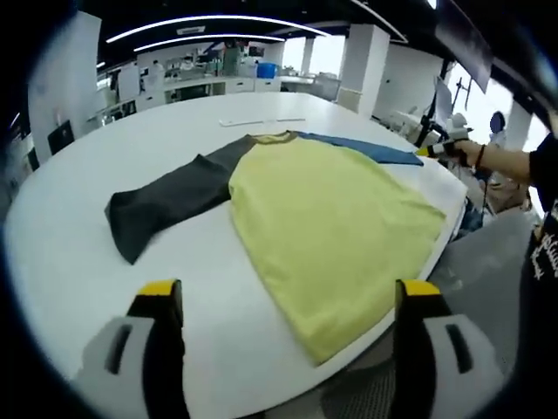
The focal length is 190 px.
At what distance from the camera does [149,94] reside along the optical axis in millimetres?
1401

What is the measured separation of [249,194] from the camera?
10.45 inches

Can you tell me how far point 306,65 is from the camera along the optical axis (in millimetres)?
4969

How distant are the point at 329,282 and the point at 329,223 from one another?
0.087 meters

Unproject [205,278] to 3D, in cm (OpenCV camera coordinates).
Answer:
(-8.7, 7.8, 17.2)

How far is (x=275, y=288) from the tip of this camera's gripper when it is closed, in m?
0.061

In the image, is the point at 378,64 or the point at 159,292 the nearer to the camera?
the point at 159,292

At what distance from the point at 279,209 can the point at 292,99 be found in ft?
2.839

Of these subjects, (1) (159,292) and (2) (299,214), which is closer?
(1) (159,292)

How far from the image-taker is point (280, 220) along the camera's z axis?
0.240 metres

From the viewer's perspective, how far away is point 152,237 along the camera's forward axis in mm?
193

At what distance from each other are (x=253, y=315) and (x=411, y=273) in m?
0.209

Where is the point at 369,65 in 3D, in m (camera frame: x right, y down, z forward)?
(1.949, -3.272, 3.095)

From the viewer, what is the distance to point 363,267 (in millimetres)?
200

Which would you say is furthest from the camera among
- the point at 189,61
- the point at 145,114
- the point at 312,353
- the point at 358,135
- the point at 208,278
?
the point at 189,61

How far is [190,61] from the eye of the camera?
376.3cm

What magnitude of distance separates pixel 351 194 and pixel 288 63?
7238 mm

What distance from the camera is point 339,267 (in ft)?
0.651

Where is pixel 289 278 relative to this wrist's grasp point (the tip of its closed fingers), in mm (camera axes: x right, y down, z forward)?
(5, 27, 60)

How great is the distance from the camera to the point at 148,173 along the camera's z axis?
293 mm

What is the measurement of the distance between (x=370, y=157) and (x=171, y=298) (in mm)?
490

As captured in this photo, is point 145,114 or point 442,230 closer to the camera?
point 442,230

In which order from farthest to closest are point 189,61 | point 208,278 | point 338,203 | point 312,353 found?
1. point 189,61
2. point 338,203
3. point 208,278
4. point 312,353

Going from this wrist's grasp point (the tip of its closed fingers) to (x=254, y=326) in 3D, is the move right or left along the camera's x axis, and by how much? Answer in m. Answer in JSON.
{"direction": "left", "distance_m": 0.028}

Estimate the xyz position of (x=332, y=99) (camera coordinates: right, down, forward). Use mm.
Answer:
(694, -1593, 2394)

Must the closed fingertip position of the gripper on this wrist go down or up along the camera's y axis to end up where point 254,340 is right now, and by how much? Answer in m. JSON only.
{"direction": "down", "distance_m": 0.073}

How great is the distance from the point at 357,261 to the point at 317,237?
5.8 cm
